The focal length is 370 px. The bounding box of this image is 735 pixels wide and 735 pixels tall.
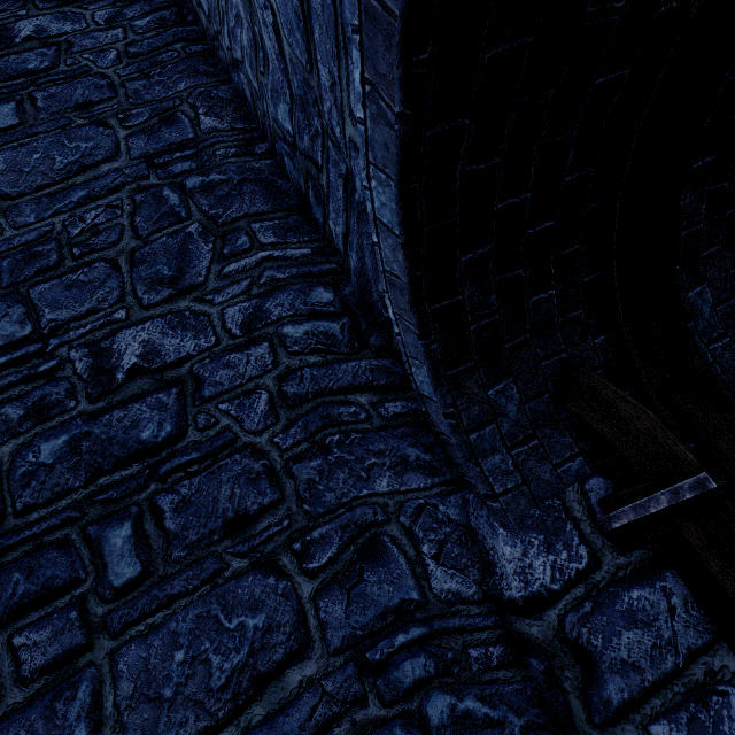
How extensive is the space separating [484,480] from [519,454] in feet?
0.76

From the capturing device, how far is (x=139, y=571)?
1.82 meters

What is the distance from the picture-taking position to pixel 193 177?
2.74 meters

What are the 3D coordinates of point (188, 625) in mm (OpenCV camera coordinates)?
(-850, 1227, 1749)

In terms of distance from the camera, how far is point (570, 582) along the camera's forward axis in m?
1.67

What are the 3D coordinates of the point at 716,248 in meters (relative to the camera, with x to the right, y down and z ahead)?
(2.00, -0.68, 2.11)

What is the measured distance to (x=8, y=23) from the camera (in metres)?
3.32

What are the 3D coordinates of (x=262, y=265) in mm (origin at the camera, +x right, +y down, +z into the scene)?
(-708, -685, 2477)

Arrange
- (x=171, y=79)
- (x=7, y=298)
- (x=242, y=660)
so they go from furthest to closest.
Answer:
(x=171, y=79) > (x=7, y=298) > (x=242, y=660)

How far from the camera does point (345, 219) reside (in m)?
2.16

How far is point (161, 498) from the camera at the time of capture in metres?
1.94

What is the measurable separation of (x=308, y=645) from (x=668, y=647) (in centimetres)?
160

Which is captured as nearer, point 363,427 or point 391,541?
point 391,541

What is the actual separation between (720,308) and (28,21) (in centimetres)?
598

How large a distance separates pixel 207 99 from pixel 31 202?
154cm

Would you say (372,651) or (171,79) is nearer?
(372,651)

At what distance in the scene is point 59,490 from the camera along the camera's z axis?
6.37 feet

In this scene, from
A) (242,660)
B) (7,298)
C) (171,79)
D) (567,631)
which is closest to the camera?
(567,631)

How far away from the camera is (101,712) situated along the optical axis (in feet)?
5.32

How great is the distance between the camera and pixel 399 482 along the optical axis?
6.56 ft

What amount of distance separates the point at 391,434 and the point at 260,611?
1077 millimetres

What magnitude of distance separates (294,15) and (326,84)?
1.04 ft

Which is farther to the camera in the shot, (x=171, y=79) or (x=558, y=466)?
(x=171, y=79)
